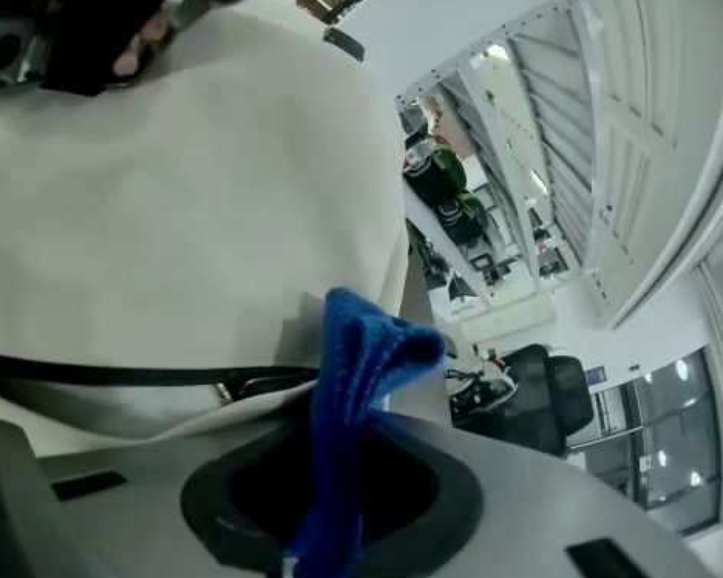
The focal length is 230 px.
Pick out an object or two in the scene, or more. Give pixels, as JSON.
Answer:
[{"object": "blue cloth", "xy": [356, 362]}]

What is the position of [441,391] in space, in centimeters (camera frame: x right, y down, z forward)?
(16.7, 21.0, 44.9)

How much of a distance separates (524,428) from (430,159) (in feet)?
4.091

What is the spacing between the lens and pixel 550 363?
89.0 cm

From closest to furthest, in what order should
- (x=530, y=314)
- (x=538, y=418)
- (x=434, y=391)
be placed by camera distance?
1. (x=434, y=391)
2. (x=538, y=418)
3. (x=530, y=314)

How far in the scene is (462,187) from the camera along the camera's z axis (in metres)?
1.090

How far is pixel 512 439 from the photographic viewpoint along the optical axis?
0.825 m

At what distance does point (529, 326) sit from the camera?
4.373 m

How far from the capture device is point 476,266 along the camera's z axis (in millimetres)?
1576

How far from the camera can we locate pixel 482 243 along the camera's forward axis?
55.32 inches

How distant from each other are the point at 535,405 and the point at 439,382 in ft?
2.577

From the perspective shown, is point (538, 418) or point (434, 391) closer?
point (434, 391)

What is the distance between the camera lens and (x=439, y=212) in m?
1.248

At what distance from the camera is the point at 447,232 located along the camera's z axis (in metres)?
1.296

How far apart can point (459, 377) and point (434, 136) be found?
89.3cm

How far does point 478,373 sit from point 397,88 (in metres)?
0.950

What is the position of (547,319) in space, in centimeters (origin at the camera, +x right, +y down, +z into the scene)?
(372.6, 57.7, 402.4)
